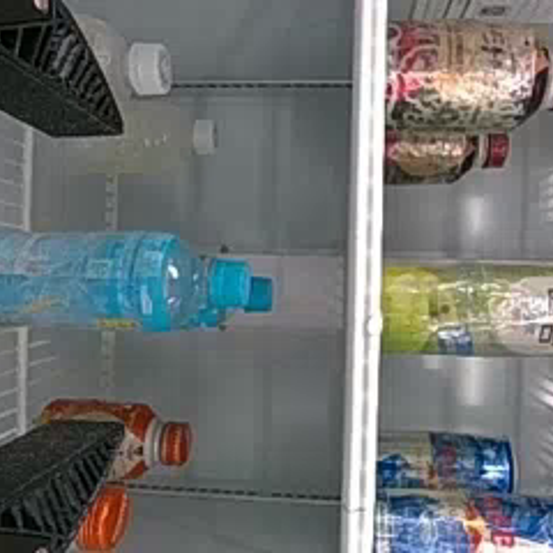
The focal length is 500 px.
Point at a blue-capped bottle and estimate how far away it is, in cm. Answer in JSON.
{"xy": [127, 282], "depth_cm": 29.6}
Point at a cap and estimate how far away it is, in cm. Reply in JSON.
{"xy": [261, 296], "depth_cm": 42.9}
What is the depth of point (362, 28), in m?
0.24
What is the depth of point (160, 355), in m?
0.60
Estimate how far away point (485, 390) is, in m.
0.58
